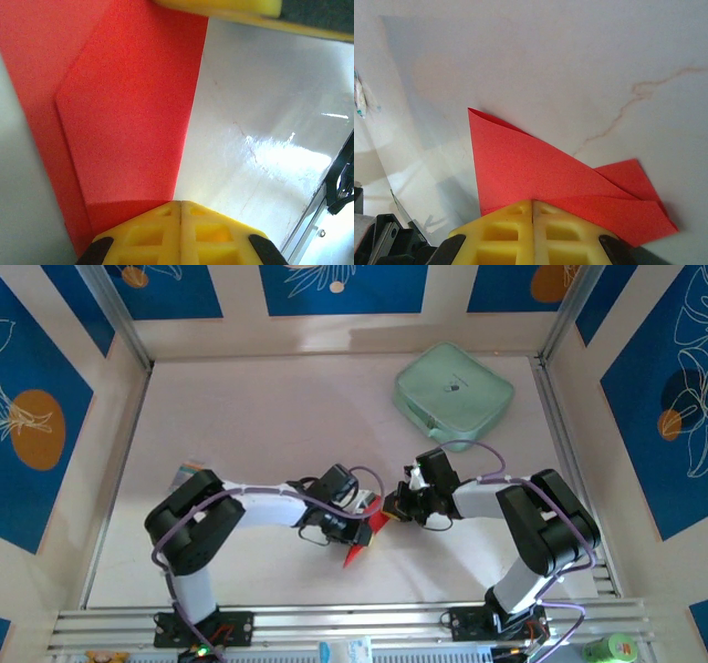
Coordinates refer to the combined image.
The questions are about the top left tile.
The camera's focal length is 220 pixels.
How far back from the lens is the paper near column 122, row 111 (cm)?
6.8 cm

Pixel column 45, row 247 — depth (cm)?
6.4 cm

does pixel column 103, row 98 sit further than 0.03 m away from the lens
Yes

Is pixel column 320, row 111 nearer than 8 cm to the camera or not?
No

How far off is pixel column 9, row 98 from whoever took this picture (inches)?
2.0 in

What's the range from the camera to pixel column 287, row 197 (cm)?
17.5 cm

